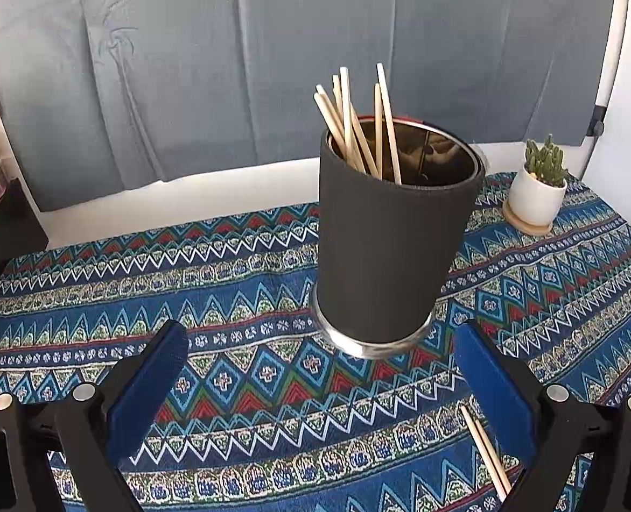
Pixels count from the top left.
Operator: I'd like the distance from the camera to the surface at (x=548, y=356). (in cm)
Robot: Approx. 25.7 cm
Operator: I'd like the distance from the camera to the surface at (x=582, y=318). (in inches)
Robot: Approx. 11.0 in
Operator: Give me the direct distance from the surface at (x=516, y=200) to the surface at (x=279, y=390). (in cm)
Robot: Approx. 37.4 cm
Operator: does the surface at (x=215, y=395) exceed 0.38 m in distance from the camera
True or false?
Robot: False
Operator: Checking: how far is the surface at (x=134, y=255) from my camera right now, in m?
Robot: Approx. 0.345 m
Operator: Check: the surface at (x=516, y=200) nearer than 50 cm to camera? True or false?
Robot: True
